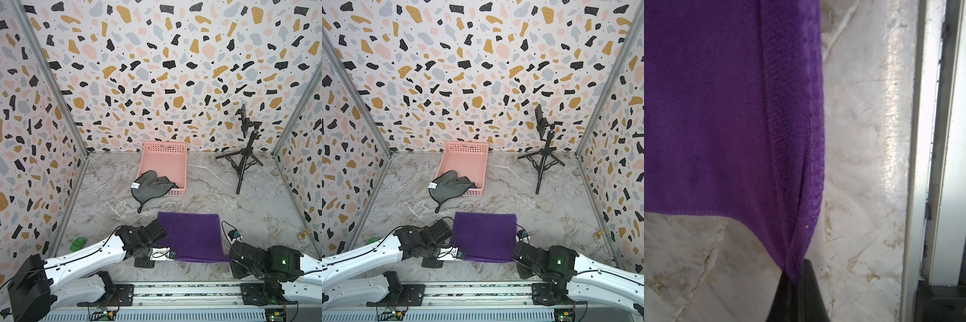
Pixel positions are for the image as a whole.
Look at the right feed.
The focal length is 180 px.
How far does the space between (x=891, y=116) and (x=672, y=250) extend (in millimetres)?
214

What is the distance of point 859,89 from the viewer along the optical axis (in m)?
0.12

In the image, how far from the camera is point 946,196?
13.0 centimetres

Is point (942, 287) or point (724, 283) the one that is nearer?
point (942, 287)

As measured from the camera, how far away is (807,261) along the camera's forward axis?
9.0 centimetres

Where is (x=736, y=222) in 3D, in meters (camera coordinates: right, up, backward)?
(-0.058, -0.049, -0.150)

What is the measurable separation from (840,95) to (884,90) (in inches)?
1.08

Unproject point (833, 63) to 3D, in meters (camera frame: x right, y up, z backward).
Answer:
(0.018, 0.057, -0.116)

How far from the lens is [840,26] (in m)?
0.11

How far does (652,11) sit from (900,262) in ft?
0.77

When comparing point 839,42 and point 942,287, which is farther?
point 942,287

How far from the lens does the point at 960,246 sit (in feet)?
0.45

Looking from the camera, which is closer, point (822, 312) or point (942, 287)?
point (822, 312)

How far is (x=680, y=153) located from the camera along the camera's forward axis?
0.424 feet

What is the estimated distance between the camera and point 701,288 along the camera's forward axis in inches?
6.79

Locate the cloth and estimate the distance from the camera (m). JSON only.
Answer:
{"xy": [669, 111], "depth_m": 0.120}

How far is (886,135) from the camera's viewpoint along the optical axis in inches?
4.86

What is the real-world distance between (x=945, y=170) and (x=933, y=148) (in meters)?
0.02
